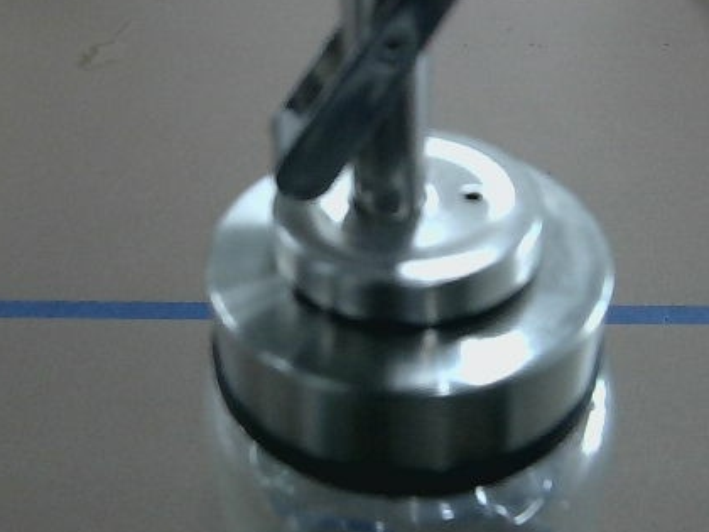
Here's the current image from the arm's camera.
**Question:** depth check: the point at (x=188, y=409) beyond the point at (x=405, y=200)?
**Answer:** yes

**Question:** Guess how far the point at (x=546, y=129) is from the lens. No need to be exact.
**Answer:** approx. 43 centimeters

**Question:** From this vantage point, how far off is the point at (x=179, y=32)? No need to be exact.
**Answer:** approx. 53 centimeters

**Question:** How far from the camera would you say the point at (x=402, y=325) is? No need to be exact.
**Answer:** approx. 9 centimeters

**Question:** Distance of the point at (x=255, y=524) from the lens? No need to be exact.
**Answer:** approx. 10 centimeters

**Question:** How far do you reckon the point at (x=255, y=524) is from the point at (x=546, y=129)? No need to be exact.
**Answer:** approx. 36 centimeters

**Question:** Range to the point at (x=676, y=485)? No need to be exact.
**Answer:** approx. 26 centimeters

